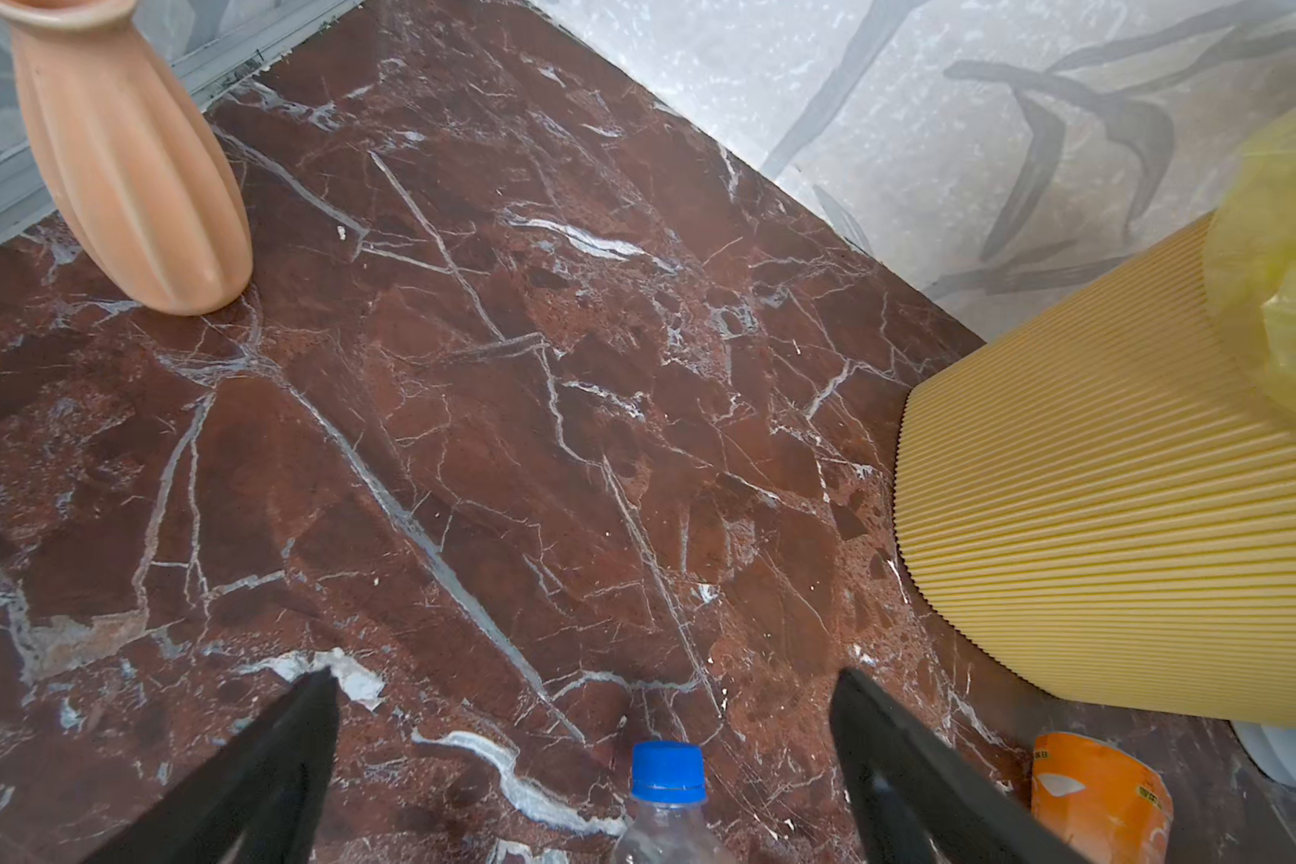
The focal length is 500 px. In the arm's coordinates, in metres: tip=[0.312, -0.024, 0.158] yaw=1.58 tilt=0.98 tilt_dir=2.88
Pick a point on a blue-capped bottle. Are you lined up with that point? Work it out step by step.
Blue-capped bottle: pixel (666, 775)
Going straight down, the gripper lands at: (449, 693)
Error right in the picture ≈ 0.082 m
Error up in the picture ≈ -0.028 m
Picture right, in the arm's axes = (cos(yaw), sin(yaw)) = (cos(1.58), sin(1.58)) = (-0.009, 1.000)
Picture up, in the arm's axes = (-sin(yaw), cos(yaw)) = (-1.000, -0.009)
Move = error right · picture right + error up · picture up = 0.082 · (-0.009, 1.000) + (-0.028) · (-1.000, -0.009) = (0.027, 0.082) m
Target = tip + move = (0.312, -0.024) + (0.027, 0.082) = (0.339, 0.058) m
Length of the move = √(0.027² + 0.082²) = 0.086 m
Lined up (within 0.02 m)? 0.086 ≥ 0.02, so no
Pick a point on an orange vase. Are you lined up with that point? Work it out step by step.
Orange vase: pixel (129, 153)
Going straight down, the gripper lands at: (449, 693)
Error right in the picture ≈ -0.135 m
Error up in the picture ≈ 0.151 m
Picture right, in the arm's axes = (cos(yaw), sin(yaw)) = (cos(1.58), sin(1.58)) = (-0.009, 1.000)
Picture up, in the arm's axes = (-sin(yaw), cos(yaw)) = (-1.000, -0.009)
Move = error right · picture right + error up · picture up = -0.135 · (-0.009, 1.000) + 0.151 · (-1.000, -0.009) = (-0.150, -0.136) m
Target = tip + move = (0.312, -0.024) + (-0.150, -0.136) = (0.162, -0.160) m
Length of the move = √((-0.150)² + (-0.136)²) = 0.202 m
Lined up (within 0.02 m)? 0.202 ≥ 0.02, so no
